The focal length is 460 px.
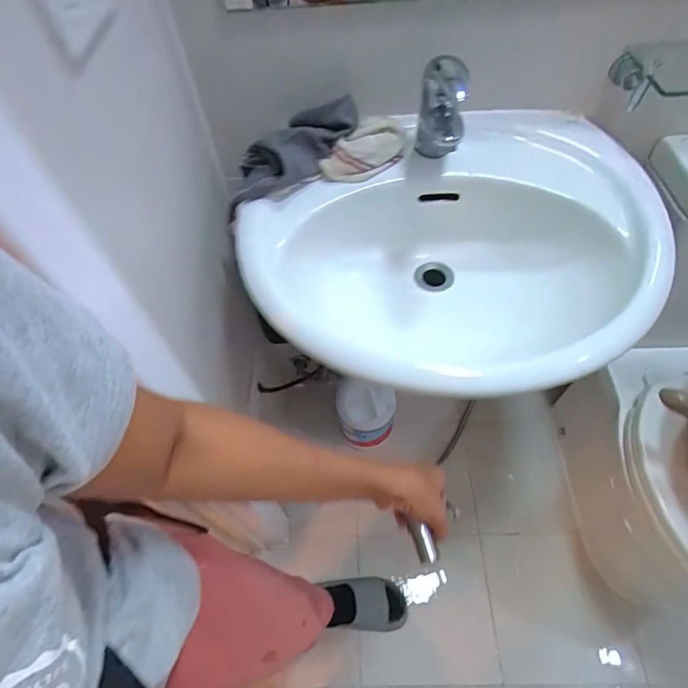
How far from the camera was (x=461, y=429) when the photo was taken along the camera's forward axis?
1.258 m

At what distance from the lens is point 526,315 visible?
2.335ft

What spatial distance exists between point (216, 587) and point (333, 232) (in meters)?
0.474

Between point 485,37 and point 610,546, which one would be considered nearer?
point 485,37

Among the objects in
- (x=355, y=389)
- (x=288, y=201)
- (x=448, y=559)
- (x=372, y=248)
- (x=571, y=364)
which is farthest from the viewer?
(x=448, y=559)

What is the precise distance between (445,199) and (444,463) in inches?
30.55

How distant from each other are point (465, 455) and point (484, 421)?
0.355 ft

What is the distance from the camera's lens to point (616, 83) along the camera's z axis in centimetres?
62.8

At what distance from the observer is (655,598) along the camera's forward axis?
3.272ft

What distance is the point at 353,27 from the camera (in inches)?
23.80

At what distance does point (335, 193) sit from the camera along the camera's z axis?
2.115 ft

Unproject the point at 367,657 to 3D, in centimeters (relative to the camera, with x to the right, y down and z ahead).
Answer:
(5.2, 69.6, 101.0)

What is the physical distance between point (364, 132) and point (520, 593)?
1054 mm

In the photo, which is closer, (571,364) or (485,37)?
(571,364)

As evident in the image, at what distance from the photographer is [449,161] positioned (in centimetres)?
64.5

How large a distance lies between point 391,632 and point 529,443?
58.1 centimetres

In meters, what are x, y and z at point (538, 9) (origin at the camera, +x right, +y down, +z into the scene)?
(0.243, -0.416, 0.566)

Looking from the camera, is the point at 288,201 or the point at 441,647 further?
the point at 441,647

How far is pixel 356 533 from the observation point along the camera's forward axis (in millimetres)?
1134

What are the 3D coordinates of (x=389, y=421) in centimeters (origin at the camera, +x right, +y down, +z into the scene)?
(10.8, 18.5, 108.3)

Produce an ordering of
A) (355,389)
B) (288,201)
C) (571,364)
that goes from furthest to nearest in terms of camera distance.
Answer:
(355,389), (288,201), (571,364)

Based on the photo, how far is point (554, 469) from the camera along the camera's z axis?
1.189 meters

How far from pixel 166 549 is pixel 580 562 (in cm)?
103.4
